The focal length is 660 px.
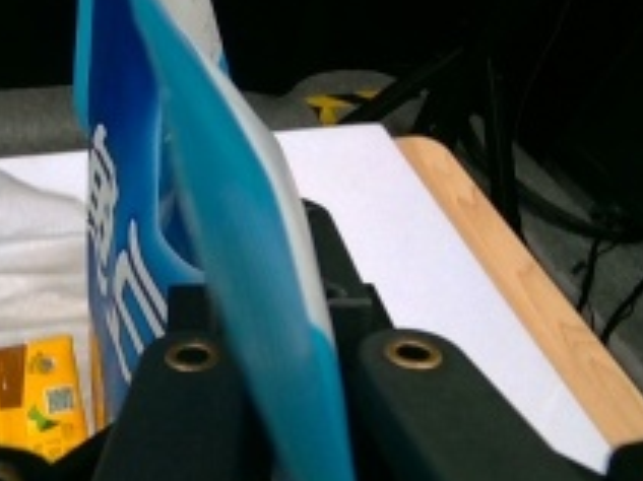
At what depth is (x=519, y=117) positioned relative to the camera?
4.963 ft

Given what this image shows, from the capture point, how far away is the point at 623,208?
1595mm

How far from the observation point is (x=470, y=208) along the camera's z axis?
53.6 cm

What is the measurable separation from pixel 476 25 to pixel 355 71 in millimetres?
381

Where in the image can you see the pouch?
[208,187]

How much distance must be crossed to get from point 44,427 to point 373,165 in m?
0.351

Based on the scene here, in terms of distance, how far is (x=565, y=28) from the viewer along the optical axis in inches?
53.34

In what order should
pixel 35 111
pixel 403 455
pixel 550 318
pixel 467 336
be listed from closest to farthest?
1. pixel 403 455
2. pixel 467 336
3. pixel 550 318
4. pixel 35 111

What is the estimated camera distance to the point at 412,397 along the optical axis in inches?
2.66

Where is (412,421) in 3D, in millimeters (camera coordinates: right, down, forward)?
(8, 16, 64)

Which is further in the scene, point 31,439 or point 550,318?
point 550,318

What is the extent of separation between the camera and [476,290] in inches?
17.96

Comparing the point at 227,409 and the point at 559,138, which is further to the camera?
the point at 559,138

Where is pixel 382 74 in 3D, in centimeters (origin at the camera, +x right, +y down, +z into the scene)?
(14.9, -42.3, 171.1)

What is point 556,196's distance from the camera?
65.92 inches

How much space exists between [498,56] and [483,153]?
0.754 ft

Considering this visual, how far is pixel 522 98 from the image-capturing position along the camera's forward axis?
1.462 m

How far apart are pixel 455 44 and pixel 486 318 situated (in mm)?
1151
